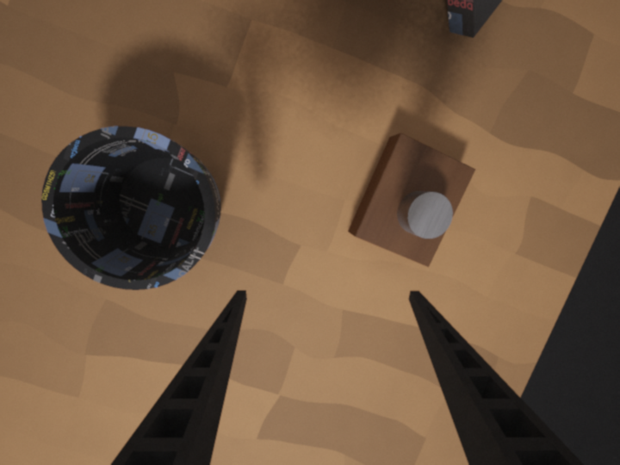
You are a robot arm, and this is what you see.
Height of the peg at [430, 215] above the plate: 16 mm
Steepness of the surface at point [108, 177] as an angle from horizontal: 81°
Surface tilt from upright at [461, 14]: 0°
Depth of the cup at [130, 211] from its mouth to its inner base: 48 mm
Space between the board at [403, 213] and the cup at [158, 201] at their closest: 79 mm
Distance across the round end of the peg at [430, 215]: 26 mm
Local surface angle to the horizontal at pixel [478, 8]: 49°
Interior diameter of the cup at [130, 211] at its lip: 64 mm
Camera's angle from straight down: 11°
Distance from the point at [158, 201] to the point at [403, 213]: 144 mm
